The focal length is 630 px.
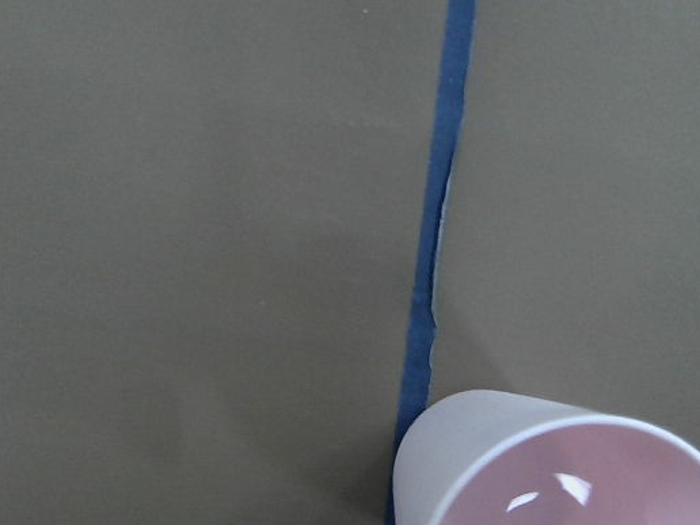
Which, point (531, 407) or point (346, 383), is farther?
point (346, 383)

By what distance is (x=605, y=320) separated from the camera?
0.219 meters

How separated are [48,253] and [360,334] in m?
0.104

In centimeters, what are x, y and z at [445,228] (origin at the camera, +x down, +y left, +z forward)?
(-1.2, -3.3, 21.4)

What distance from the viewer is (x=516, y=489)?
0.683 ft

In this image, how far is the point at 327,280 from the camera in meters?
0.210

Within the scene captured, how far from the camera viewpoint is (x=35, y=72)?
20.4 cm

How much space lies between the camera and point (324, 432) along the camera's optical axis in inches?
8.26

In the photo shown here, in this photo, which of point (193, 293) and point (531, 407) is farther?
point (193, 293)

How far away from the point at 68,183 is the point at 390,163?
4.11 inches

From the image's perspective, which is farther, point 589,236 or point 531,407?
point 589,236

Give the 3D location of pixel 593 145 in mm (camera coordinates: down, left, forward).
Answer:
(-41, -85, 219)

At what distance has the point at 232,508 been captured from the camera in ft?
0.679

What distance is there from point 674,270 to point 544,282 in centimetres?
4.8

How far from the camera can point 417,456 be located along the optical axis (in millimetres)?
180

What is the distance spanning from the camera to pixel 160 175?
0.677 feet

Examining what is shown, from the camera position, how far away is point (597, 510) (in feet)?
0.645

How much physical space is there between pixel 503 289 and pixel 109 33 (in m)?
0.155

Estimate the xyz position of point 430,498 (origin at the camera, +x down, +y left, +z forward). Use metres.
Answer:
(0.055, -0.019, 0.147)

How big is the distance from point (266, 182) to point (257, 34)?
4.9 cm

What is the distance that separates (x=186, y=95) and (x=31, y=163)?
54 millimetres
